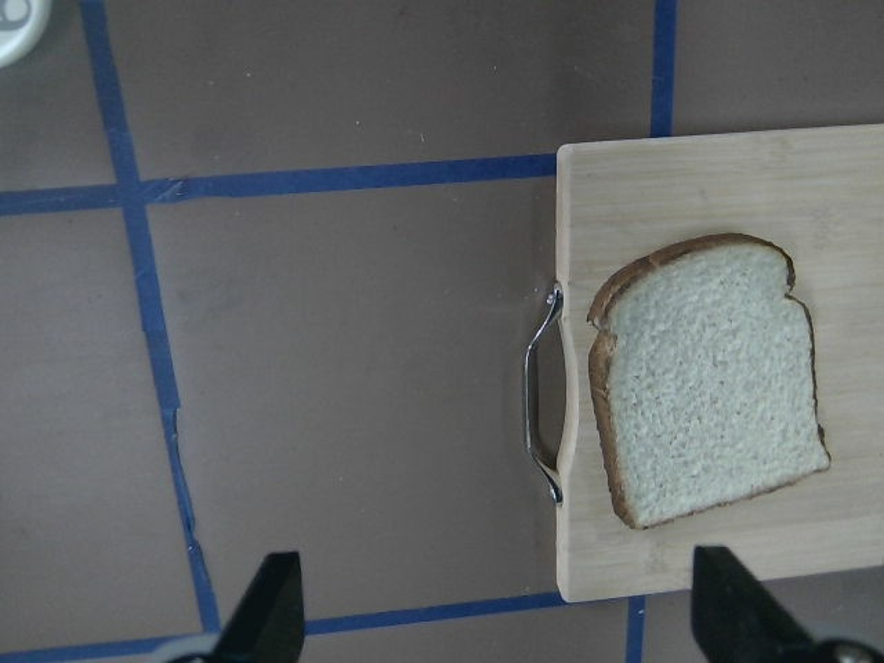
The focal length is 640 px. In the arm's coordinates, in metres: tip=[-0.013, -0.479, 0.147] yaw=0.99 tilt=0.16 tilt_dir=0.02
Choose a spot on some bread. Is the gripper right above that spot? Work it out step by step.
Bread: pixel (705, 386)
Going straight down, the gripper lands at: (439, 372)
Error right in the picture: about 0.124 m
Error up in the picture: about -0.007 m
Picture right, in the arm's axes = (cos(yaw), sin(yaw)) = (cos(0.99), sin(0.99)) = (0.549, 0.836)
Picture up, in the arm's axes = (-sin(yaw), cos(yaw)) = (-0.836, 0.549)
Move = error right * picture right + error up * picture up = 0.124 * (0.549, 0.836) + (-0.007) * (-0.836, 0.549) = (0.074, 0.100) m
Target = tip + move = (-0.013, -0.479) + (0.074, 0.100) = (0.061, -0.379) m
Distance to move = sqrt(0.074^2 + 0.100^2) = 0.124 m
Lined up (within 0.02 m)? 0.124 >= 0.02, so no
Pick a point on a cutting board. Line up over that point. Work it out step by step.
Cutting board: pixel (803, 189)
Going straight down, the gripper lands at: (439, 372)
Error right in the picture: about 0.166 m
Error up in the picture: about 0.083 m
Picture right, in the arm's axes = (cos(yaw), sin(yaw)) = (cos(0.99), sin(0.99)) = (0.549, 0.836)
Picture up, in the arm's axes = (-sin(yaw), cos(yaw)) = (-0.836, 0.549)
Move = error right * picture right + error up * picture up = 0.166 * (0.549, 0.836) + 0.083 * (-0.836, 0.549) = (0.022, 0.184) m
Target = tip + move = (-0.013, -0.479) + (0.022, 0.184) = (0.009, -0.295) m
Distance to move = sqrt(0.022^2 + 0.184^2) = 0.185 m
Lined up to begin with (within 0.02 m)? 0.185 >= 0.02, so no
